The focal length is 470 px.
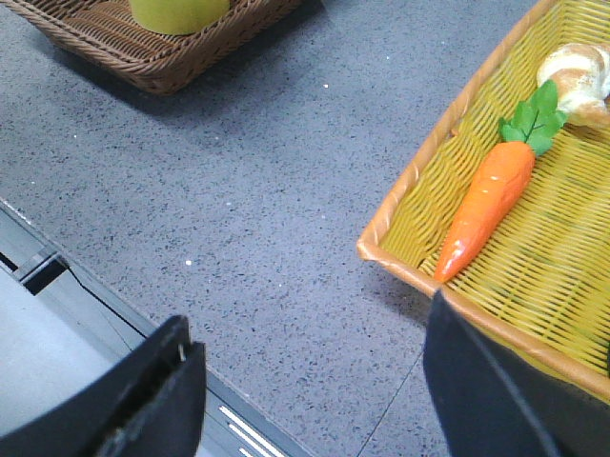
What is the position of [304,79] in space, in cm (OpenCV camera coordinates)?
(0.3, -14.4, 49.2)

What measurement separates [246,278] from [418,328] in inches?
5.10

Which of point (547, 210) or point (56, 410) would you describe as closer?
point (56, 410)

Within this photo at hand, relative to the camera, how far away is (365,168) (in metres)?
0.419

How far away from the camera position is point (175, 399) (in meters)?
0.097

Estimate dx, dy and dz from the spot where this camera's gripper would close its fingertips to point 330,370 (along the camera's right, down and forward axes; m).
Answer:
(0.016, 0.070, 0.195)

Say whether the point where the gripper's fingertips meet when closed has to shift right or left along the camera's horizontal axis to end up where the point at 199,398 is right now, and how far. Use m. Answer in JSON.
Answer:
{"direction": "left", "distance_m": 0.027}

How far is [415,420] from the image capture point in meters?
0.294

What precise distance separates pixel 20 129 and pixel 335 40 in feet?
1.101

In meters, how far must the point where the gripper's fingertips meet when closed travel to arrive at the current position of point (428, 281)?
0.172

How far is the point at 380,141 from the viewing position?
1.441 ft

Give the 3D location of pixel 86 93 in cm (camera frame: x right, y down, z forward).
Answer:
(-21.5, -12.4, 47.2)

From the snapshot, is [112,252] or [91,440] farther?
[112,252]

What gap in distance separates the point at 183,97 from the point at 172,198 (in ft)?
0.421

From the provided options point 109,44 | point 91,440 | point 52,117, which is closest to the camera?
point 91,440

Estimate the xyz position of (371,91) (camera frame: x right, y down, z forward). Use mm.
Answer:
(71, -129, 482)

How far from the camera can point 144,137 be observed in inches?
17.24

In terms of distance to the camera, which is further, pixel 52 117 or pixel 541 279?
pixel 52 117

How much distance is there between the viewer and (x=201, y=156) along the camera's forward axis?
0.424m

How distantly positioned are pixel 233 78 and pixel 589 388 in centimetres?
40.3

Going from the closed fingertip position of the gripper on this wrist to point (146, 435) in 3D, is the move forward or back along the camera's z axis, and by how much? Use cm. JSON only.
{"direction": "back", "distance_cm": 3.4}

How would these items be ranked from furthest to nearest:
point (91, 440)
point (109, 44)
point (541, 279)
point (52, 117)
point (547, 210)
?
1. point (109, 44)
2. point (52, 117)
3. point (547, 210)
4. point (541, 279)
5. point (91, 440)

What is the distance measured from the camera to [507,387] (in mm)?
77

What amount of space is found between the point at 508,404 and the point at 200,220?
1.086ft

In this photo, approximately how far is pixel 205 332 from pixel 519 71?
1.160 feet

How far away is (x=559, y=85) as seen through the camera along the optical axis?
412mm

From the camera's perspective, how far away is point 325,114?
461 mm
